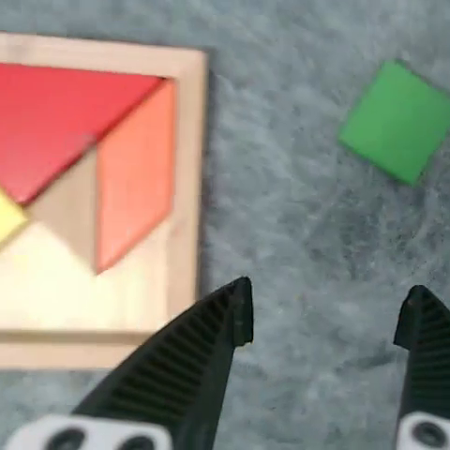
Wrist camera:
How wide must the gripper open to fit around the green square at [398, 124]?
3.6cm
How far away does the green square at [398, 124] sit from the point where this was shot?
16.5cm
